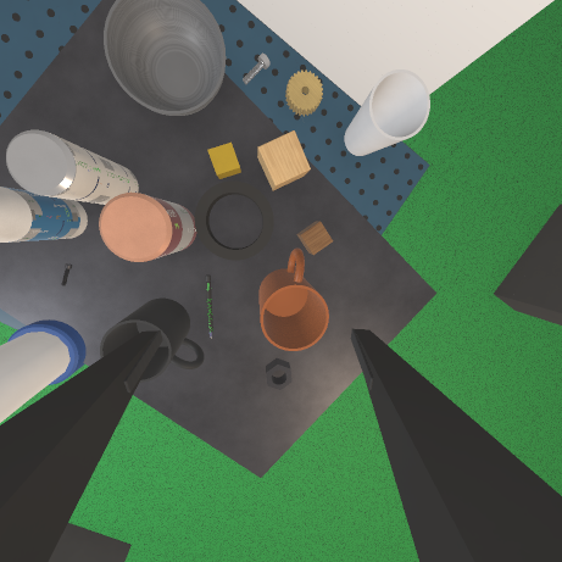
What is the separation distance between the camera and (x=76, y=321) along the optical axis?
15.08 inches

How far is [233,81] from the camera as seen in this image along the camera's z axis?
33.9 cm

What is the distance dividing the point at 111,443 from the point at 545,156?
2.22 metres

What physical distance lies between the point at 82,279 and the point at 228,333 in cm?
21.5

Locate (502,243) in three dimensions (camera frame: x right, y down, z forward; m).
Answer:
(0.994, -0.171, 1.142)

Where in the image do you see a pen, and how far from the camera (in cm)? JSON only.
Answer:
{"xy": [209, 305], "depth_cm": 38.9}

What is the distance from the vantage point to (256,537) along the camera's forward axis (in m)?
1.33

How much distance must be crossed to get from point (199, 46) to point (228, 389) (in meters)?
0.48

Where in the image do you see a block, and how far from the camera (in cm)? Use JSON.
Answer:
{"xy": [315, 238], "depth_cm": 35.8}

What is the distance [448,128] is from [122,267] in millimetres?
1252

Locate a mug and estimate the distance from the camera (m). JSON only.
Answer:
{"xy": [291, 307], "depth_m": 0.406}

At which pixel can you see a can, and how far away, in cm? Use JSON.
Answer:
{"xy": [145, 227], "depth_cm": 25.1}

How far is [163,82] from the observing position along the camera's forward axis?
32.8 cm

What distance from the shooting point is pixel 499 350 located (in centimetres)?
125.5

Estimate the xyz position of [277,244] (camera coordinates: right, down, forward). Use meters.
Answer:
(-0.005, -0.055, 0.388)

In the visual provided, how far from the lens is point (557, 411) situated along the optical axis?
1.37 meters

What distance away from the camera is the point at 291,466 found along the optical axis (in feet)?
4.17

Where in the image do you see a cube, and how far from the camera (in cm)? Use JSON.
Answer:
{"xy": [283, 160], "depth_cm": 31.8}

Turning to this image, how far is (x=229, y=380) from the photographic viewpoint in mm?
425
